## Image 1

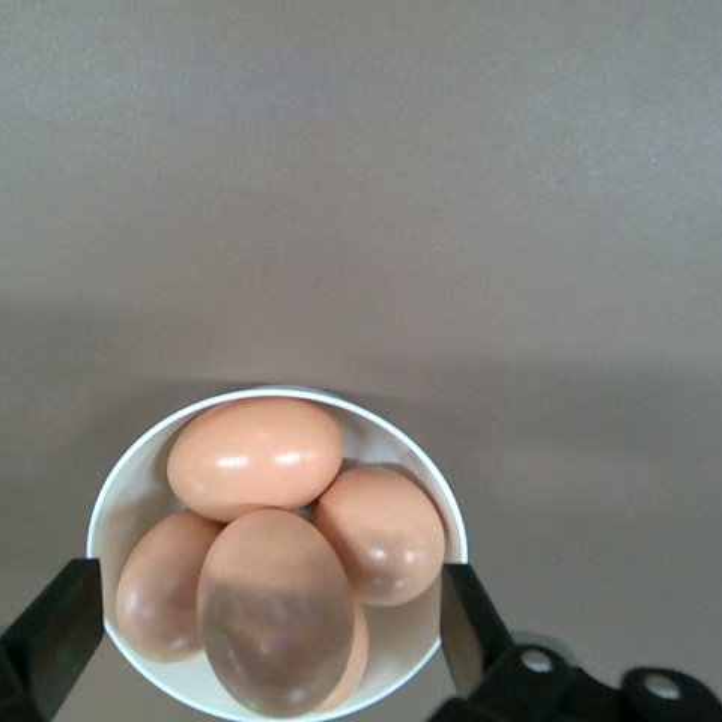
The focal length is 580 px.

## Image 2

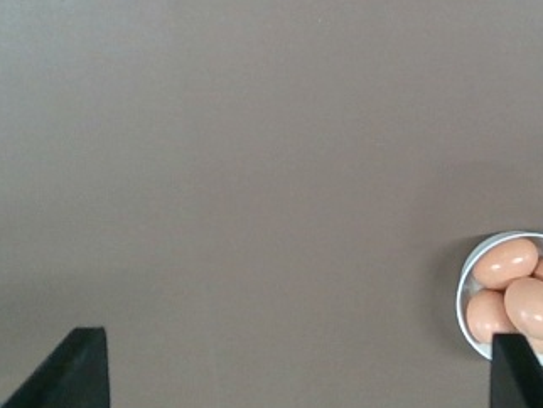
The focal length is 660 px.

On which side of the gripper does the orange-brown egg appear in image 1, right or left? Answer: Left
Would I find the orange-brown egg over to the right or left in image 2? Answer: Right
